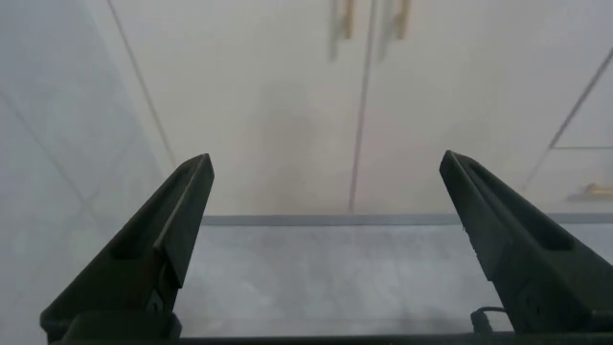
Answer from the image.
The distance between the lens and the surface at (401, 39) is 50.1 centimetres.
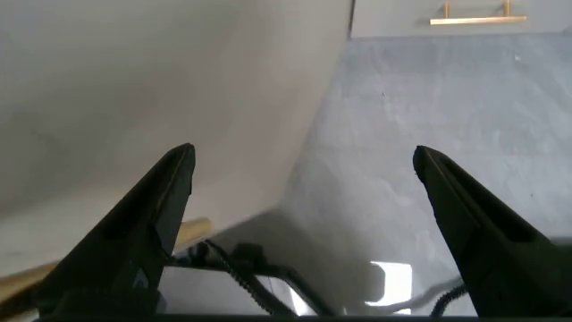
The distance between the lens and the surface at (291, 289) is 49.5 centimetres.
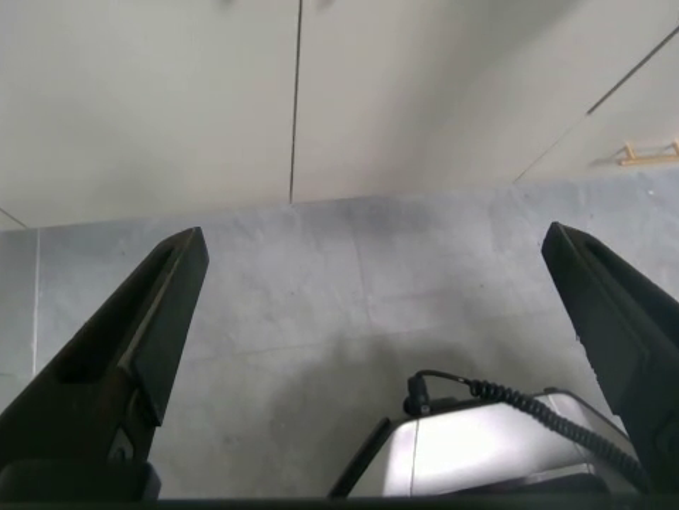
The distance between the lens and the surface at (191, 218) is 82.1 centimetres.
